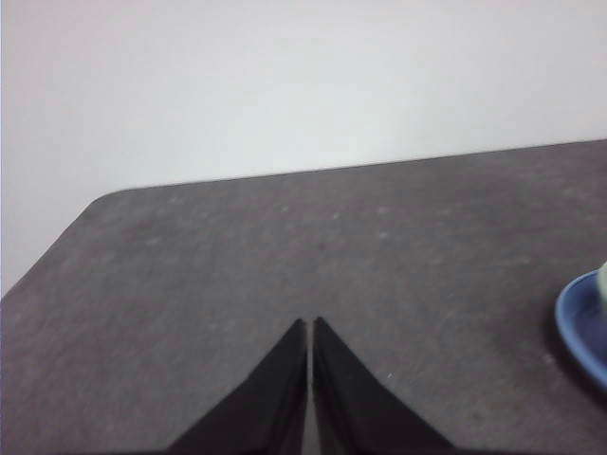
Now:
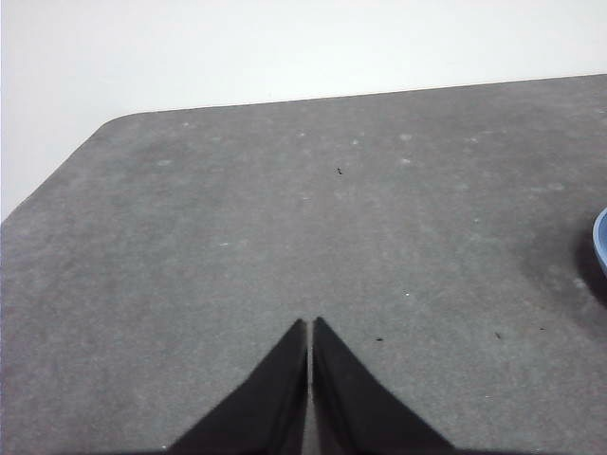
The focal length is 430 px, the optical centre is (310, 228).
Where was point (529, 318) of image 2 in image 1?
[503, 397]
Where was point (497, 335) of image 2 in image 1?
[475, 415]
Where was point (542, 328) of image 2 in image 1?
[515, 407]
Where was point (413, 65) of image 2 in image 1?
[387, 141]
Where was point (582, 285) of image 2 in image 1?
[551, 361]
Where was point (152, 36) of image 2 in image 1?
[142, 119]
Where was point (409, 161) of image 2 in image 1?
[386, 235]
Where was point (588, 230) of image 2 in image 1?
[553, 305]
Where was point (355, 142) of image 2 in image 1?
[335, 216]
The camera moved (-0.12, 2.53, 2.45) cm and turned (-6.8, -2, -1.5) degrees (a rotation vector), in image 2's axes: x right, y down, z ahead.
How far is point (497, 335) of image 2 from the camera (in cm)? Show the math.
Same point in image 1: (475, 415)
Lens distortion: small
With the camera's turn undone = (475, 415) rotated by (6.8, 2, 1.5) degrees = (481, 363)
Disparity in y = 363 - 335 = 28 px
Pixels from centre = 363 - 228 = 135 px
Depth = (focal length × move down - pixels from centre × move ahead) / disparity = (430 × 2.53 - 135 × 2.45) / 28 = (1087.9 - 330.75) / 28 = 757.15 / 28 = 27.0 cm
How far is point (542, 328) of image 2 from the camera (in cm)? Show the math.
Same point in image 1: (515, 407)
Lens distortion: small
With the camera's turn undone = (515, 407) rotated by (6.8, 2, 1.5) degrees = (521, 357)
Disparity in y = 357 - 328 = 29 px
Pixels from centre = 357 - 228 = 129 px
Depth = (focal length × move down - pixels from centre × move ahead) / disparity = (430 × 2.53 - 129 × 2.45) / 29 = (1087.9 - 316.05) / 29 = 771.85 / 29 = 26.6 cm
